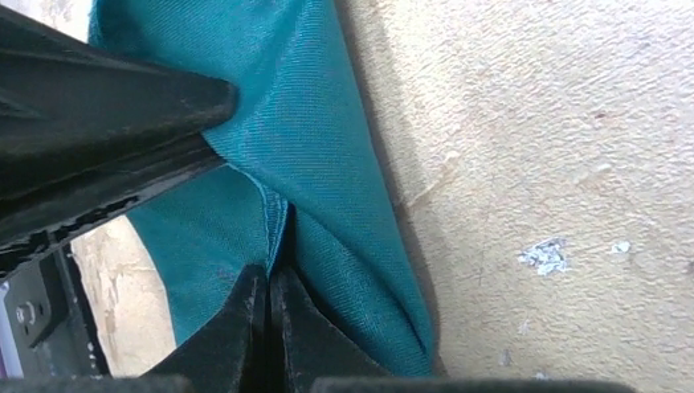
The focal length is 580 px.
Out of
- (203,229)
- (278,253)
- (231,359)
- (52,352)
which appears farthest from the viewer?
(52,352)

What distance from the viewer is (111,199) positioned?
9.9 centimetres

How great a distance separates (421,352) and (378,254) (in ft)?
0.072

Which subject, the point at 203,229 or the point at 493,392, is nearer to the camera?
the point at 493,392

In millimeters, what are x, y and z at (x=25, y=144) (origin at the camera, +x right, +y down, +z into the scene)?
(-49, -8, 83)

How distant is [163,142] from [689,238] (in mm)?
86

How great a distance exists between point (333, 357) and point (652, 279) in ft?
0.164

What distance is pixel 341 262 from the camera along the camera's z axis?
124mm

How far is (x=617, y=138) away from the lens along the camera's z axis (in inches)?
3.70

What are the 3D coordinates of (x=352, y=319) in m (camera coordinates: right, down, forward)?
(0.001, 0.026, 0.124)

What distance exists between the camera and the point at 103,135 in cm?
9.3

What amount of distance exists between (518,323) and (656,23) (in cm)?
5.4

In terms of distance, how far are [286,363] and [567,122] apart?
0.059 m

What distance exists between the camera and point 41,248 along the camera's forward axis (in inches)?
3.70

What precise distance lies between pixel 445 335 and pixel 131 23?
108 millimetres

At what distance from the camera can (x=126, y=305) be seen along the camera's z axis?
0.237 meters

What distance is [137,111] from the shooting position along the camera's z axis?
101 millimetres

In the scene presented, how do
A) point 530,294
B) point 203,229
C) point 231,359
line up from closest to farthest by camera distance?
point 231,359
point 530,294
point 203,229

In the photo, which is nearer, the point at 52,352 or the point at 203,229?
the point at 203,229

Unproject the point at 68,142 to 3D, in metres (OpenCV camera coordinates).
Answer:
(-0.045, -0.009, 0.088)

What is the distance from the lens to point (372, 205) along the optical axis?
0.120m

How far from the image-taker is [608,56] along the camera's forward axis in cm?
9.3
